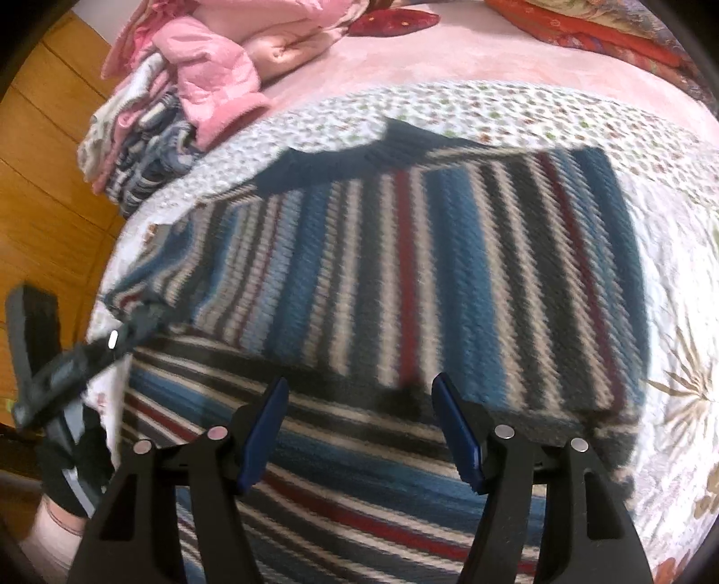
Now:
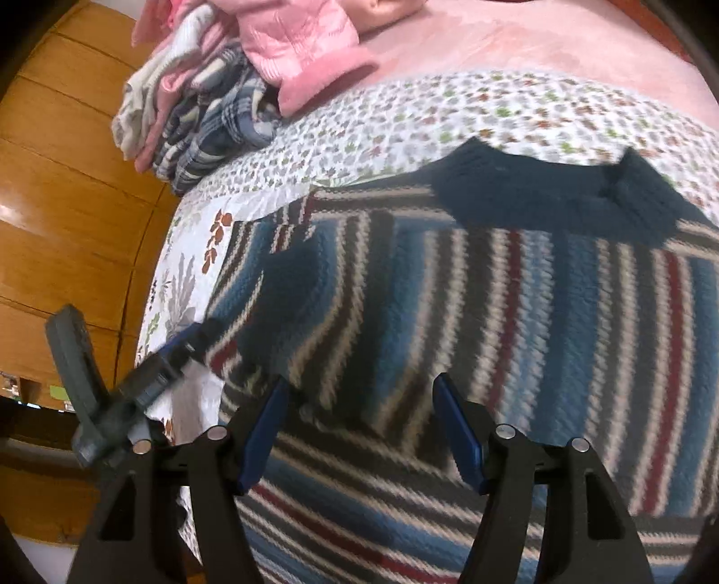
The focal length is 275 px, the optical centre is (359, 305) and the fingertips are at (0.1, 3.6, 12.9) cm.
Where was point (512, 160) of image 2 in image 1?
[308, 156]
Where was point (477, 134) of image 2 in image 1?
[297, 146]
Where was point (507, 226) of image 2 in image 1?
[278, 192]
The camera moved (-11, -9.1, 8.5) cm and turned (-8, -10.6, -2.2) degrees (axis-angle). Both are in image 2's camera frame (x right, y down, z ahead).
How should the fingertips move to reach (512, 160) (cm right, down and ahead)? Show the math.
Same point in image 1: (308, 156)
Lens distortion: too large to triangulate
Estimated depth ~ 15.1 cm
Right of the camera ~ 10.7 cm
Down from the camera ~ -10.1 cm
Offset = (right, down, depth) - fingertips = (10.7, -10.1, 15.1) - (0.1, 3.6, 12.9) = (10.6, -13.7, 2.2) cm
Would closing now pinch that exact spot? no
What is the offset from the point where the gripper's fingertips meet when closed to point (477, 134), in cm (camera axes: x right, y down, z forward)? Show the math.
Same point in image 1: (297, 146)
Lens distortion: too large to triangulate
Estimated depth ~ 17.5 cm
Right of the camera ~ 9.4 cm
Down from the camera ~ -13.8 cm
Offset = (right, down, depth) - fingertips = (9.4, -13.8, 17.5) - (0.1, 3.6, 12.9) = (9.3, -17.4, 4.6) cm
Would closing now pinch that exact spot? no
